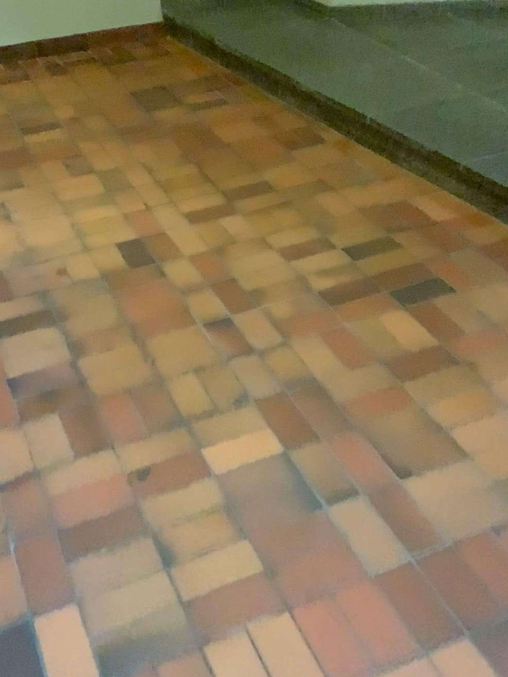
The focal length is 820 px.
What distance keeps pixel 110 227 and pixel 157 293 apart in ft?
1.63

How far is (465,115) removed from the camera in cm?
341

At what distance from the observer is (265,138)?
364 centimetres

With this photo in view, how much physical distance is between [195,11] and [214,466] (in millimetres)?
3441

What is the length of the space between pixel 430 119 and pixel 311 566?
2.21 metres

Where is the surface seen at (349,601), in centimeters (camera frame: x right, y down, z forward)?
(20, 56, 175)

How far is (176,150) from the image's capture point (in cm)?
358

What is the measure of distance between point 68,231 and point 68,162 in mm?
617

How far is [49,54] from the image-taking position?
15.0ft

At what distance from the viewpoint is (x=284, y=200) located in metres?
3.18

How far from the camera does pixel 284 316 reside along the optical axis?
258cm

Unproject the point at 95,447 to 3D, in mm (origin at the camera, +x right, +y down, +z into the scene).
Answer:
(-416, 285, 2128)

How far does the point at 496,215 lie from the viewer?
3008 mm

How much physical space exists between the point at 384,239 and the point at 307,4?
7.69ft

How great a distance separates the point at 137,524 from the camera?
1922mm

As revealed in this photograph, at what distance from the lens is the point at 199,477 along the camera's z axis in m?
2.04

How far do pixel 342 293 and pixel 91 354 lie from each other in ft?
2.72

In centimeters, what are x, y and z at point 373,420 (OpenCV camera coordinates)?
(31, 22, 220)
